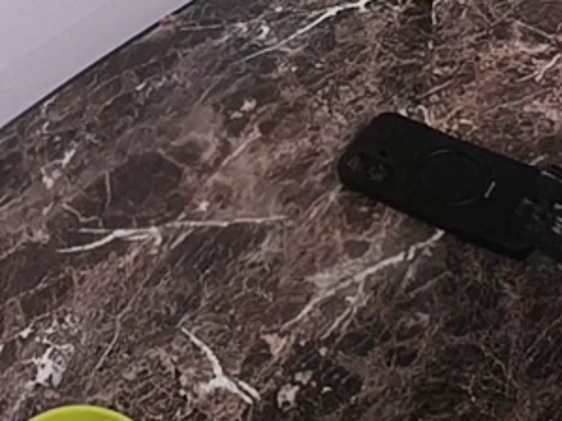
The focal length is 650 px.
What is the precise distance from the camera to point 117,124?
0.539m

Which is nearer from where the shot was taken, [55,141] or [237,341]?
[237,341]

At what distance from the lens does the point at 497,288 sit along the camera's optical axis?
1.268 ft

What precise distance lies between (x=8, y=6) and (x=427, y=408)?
1.580 ft

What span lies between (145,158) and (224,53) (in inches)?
5.46

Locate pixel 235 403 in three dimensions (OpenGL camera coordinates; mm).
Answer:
(-28, -112, -365)

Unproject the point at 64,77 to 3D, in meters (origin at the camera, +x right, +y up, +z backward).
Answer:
(-0.219, 0.129, -0.615)

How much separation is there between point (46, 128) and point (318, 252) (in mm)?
285

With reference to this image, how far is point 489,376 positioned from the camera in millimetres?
349

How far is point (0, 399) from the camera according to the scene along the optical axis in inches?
15.21

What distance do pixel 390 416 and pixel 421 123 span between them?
23.9cm

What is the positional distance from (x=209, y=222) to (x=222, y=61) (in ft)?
0.612

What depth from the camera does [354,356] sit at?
1.223 feet

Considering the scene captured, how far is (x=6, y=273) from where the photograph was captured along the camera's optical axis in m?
0.452

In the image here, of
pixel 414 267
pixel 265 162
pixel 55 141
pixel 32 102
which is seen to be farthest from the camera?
pixel 32 102

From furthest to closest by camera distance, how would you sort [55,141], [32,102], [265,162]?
1. [32,102]
2. [55,141]
3. [265,162]

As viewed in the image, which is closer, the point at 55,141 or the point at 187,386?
the point at 187,386

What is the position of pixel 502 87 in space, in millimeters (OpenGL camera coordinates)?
(182, 101, -502)

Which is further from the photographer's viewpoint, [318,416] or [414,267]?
[414,267]

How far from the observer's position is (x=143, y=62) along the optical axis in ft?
1.945

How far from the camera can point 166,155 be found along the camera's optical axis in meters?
0.506

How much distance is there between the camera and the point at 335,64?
1.800ft

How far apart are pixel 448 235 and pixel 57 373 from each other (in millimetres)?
272
